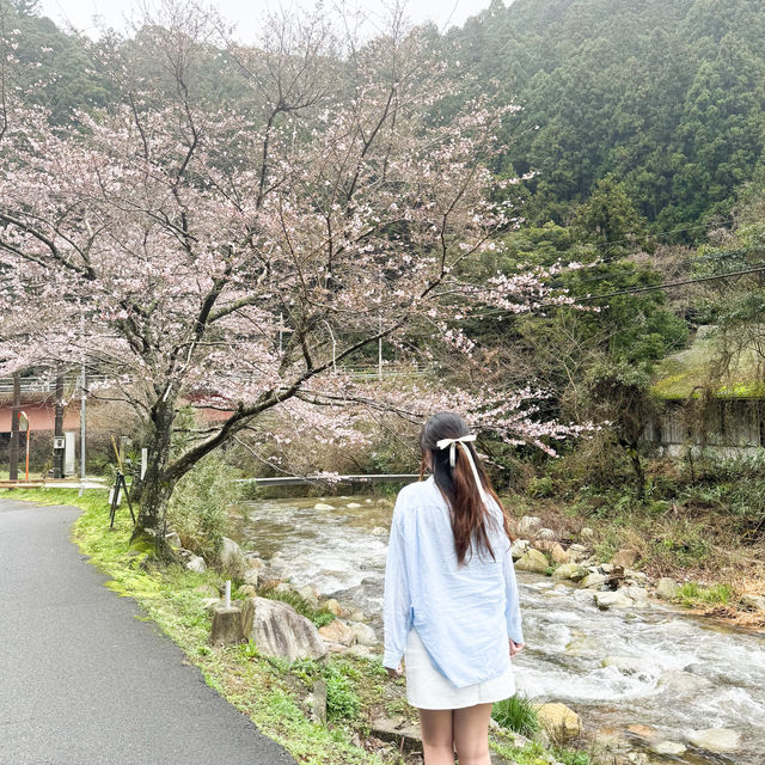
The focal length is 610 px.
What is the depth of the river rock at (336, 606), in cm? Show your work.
Edges: (327, 600), (343, 617)
True size ≈ 30.6 cm
Size in pixels = √((343 - 327)² + (617 - 600)²) = 23 px
Depth = focal length × true size / size in pixels = 610 × 30.6 / 23 = 811.6 cm
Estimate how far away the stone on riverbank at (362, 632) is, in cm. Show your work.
Edges: (349, 622), (377, 643)
True size ≈ 39.4 cm
Size in pixels = √((377 - 349)² + (643 - 622)²) = 35 px
Depth = focal length × true size / size in pixels = 610 × 39.4 / 35 = 686.7 cm
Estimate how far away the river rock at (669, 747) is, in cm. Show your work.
Edges: (651, 747), (686, 750)
True size ≈ 27.8 cm
Size in pixels = √((686 - 651)² + (750 - 747)²) = 35 px
Depth = focal length × true size / size in pixels = 610 × 27.8 / 35 = 484.5 cm
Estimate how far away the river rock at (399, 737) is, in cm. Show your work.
Edges: (371, 724), (421, 743)
True size ≈ 33.0 cm
Size in pixels = √((421 - 371)² + (743 - 724)²) = 53 px
Depth = focal length × true size / size in pixels = 610 × 33.0 / 53 = 379.8 cm
